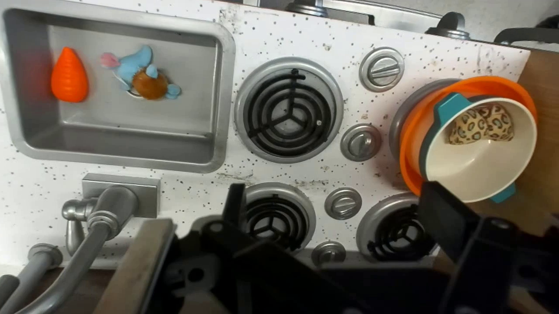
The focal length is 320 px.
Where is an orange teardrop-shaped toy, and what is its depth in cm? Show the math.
Location: (70, 76)
Opposite edges: (69, 47), (69, 102)
Apparent span = 102 - 47 = 55 px
True span ≈ 7.4 cm
Depth = focal length · true span / apparent span = 320 · 7.4 / 55 = 43.1 cm
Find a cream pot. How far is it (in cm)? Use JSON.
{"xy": [472, 172], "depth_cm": 39.8}
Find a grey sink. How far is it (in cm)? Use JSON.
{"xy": [131, 160], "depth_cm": 42.9}
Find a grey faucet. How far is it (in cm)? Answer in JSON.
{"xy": [117, 202], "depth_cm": 40.3}
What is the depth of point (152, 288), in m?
0.084
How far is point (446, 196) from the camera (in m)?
0.139
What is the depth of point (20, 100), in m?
0.397
